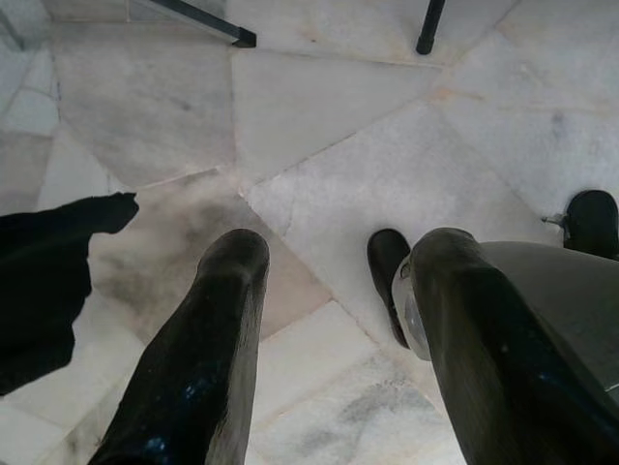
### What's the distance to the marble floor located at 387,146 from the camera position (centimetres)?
58.1

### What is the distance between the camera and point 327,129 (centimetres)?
58.5

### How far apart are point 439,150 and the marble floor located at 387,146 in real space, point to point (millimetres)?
77

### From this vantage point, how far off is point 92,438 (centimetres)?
65.1

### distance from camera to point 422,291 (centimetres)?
9.5

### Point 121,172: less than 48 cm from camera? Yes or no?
No.

